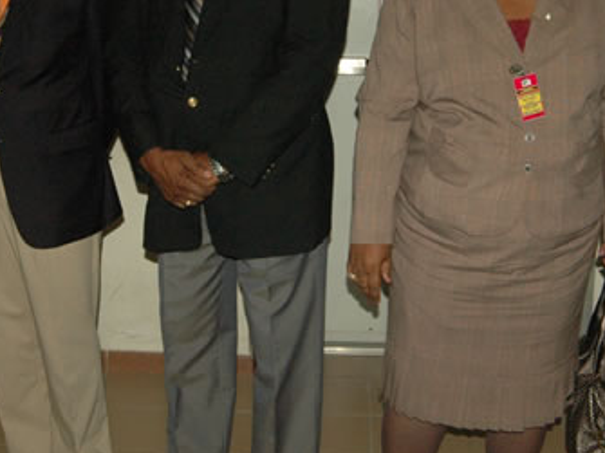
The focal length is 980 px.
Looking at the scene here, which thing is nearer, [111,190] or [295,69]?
[295,69]

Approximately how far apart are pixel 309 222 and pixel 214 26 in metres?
0.57

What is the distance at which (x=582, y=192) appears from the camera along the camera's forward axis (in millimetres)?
2313

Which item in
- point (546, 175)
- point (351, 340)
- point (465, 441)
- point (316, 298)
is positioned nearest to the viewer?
point (546, 175)

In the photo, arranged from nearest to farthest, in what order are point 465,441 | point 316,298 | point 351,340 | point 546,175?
point 546,175, point 316,298, point 465,441, point 351,340

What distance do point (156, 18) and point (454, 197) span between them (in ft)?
3.12

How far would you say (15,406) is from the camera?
9.69 ft

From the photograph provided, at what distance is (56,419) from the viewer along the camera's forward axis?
294cm

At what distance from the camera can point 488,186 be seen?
2265mm

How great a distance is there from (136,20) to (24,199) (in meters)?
0.57

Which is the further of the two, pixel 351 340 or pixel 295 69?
pixel 351 340

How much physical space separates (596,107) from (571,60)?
0.15 meters

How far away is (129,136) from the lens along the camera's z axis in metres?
2.65

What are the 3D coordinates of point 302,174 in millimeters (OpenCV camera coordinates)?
(0, -138, 2557)

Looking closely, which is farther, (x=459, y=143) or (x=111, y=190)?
(x=111, y=190)

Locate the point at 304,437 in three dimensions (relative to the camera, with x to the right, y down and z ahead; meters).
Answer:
(0.01, 0.58, 2.73)

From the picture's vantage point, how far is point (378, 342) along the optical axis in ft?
13.6

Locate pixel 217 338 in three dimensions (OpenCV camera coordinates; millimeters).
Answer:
(-238, 313, 2764)

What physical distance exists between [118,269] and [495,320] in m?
2.02

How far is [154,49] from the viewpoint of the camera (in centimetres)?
261

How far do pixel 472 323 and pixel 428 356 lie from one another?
139 millimetres

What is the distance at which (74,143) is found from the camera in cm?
269

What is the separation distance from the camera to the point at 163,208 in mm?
2607
